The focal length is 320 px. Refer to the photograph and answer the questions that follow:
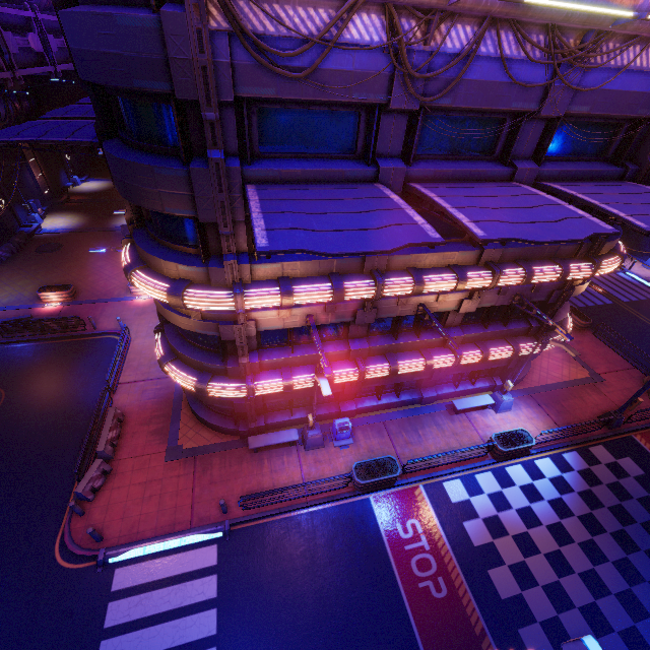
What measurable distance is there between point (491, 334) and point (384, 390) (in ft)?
21.1

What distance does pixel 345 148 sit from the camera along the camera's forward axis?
10070 mm

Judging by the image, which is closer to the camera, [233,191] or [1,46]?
[233,191]

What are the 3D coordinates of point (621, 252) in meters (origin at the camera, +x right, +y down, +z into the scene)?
(13.73, -3.37, 15.07)

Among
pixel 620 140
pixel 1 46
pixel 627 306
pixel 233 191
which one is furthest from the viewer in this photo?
pixel 627 306

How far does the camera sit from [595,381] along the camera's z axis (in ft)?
71.5

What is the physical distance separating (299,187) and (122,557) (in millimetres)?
15386

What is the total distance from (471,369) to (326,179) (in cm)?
1377

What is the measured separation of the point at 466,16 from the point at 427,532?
17824 mm

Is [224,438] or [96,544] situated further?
[224,438]

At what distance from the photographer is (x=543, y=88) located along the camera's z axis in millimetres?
9664

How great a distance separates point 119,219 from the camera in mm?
36344

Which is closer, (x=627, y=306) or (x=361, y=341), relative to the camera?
(x=361, y=341)

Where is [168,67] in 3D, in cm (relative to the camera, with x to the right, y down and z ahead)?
(-356, -585, 738)

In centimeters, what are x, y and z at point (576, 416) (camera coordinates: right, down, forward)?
(1503, 550, 1944)

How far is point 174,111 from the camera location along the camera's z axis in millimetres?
8039

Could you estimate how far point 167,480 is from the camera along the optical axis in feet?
49.5

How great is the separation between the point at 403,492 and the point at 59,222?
42.0m

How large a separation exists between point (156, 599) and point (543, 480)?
1801 cm

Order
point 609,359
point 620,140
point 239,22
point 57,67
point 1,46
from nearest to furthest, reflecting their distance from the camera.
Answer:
point 239,22 → point 620,140 → point 1,46 → point 57,67 → point 609,359

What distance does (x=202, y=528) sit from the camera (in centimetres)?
1371

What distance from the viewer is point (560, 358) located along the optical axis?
23375mm

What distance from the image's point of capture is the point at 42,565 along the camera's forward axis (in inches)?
495
